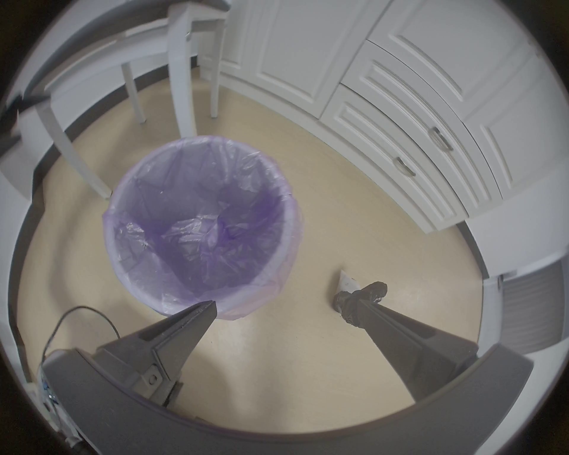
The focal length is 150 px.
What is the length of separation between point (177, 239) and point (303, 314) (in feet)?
1.123

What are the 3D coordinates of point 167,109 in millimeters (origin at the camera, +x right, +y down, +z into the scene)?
(-531, -537, 475)

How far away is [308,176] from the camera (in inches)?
21.23

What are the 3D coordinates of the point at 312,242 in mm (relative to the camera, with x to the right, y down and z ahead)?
(83, 43, 451)

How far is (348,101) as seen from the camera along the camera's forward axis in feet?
1.438

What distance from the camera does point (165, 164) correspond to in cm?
16.9

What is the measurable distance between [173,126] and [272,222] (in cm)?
63.0

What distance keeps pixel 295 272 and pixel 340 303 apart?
14.4cm

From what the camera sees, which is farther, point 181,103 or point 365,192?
point 365,192

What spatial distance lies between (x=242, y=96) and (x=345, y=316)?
1003mm

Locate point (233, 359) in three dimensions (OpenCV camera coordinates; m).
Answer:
(-0.122, 0.314, 0.287)

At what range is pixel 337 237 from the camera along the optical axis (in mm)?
482

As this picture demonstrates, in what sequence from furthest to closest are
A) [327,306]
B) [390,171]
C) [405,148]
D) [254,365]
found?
1. [390,171]
2. [405,148]
3. [327,306]
4. [254,365]

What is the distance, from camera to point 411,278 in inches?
20.64

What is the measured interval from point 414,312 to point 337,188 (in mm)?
619

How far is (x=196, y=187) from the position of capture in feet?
0.712

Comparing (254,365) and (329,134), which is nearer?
(254,365)

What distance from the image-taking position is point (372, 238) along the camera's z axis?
0.527 m

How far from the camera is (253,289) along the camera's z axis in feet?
0.474

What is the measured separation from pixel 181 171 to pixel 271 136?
482 mm

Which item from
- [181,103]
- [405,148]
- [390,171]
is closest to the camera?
[181,103]

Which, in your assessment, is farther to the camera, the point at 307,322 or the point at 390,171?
the point at 390,171

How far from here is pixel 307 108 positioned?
54.6 centimetres
